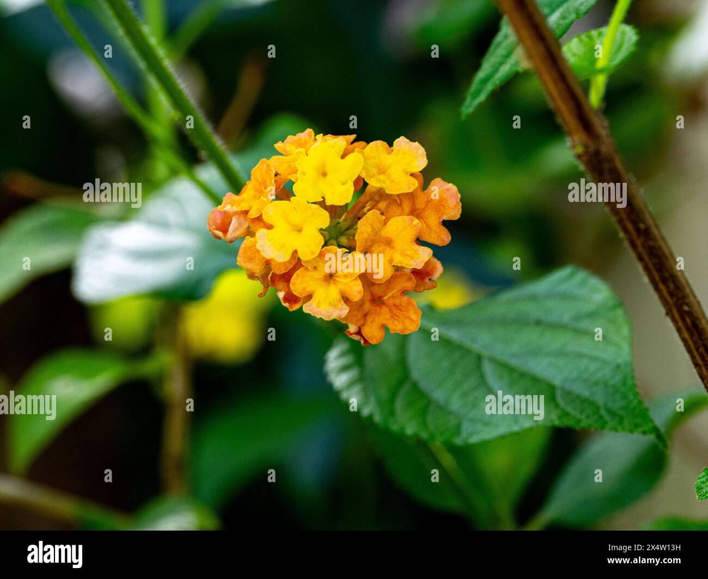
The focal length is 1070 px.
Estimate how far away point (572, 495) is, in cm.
18.1
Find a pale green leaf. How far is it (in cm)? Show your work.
Position in the image: (168, 235)
Opposite edges: (85, 301), (306, 127)
Apparent size = sqrt((306 - 85)^2 + (301 - 127)^2) = 281 px
Actual size: about 4.7 cm
Distance = focal length * actual size / apparent size = 1070 * 4.7 / 281 = 17.9 cm
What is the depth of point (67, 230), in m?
0.222
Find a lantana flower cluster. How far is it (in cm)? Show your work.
Position in the image: (341, 231)
Opposite edges: (224, 197), (441, 265)
Apparent size = sqrt((441 - 224)^2 + (265 - 197)^2) = 227 px
Actual size: about 2.7 cm
Distance = focal length * actual size / apparent size = 1070 * 2.7 / 227 = 12.7 cm
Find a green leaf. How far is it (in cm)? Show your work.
Position in the image: (503, 363)
Opposite edges: (333, 383), (630, 349)
Apparent size = sqrt((630 - 333)^2 + (383 - 349)^2) = 299 px
Actual size: about 4.1 cm
Distance = focal length * actual size / apparent size = 1070 * 4.1 / 299 = 14.7 cm
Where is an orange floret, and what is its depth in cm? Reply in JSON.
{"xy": [383, 309], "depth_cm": 12.5}
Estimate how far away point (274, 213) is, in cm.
12.3
